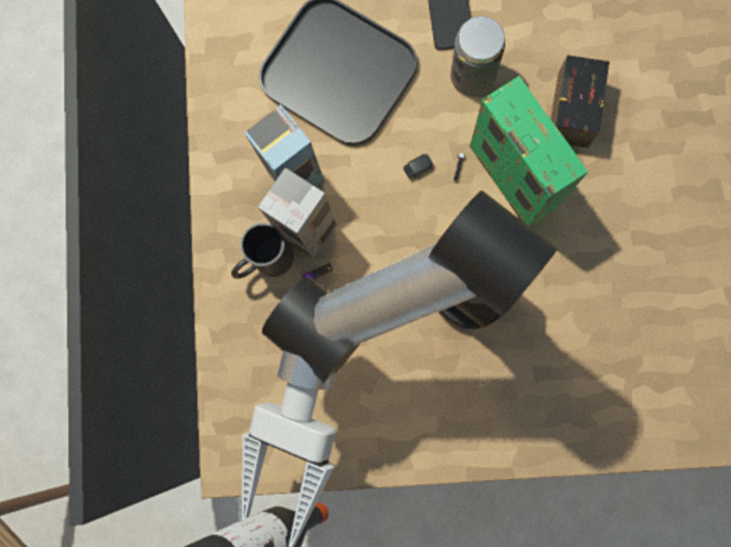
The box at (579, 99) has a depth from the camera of 1.26 metres.
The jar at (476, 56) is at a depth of 1.21 metres.
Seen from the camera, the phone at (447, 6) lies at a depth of 1.37 metres.
